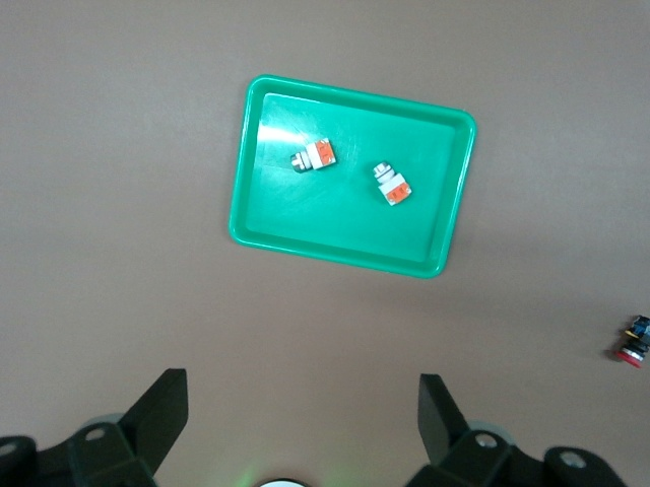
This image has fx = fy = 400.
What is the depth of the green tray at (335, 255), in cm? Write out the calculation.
Physical size ≈ 33.7 cm
Edges: (238, 157), (461, 197)
Size in pixels = √((461 − 238)² + (197 − 157)²) = 227 px
Distance = focal length × physical size ÷ size in pixels = 400 × 33.7 ÷ 227 = 59.4 cm
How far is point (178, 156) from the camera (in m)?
0.61
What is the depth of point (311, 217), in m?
0.62
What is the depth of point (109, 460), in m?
0.09
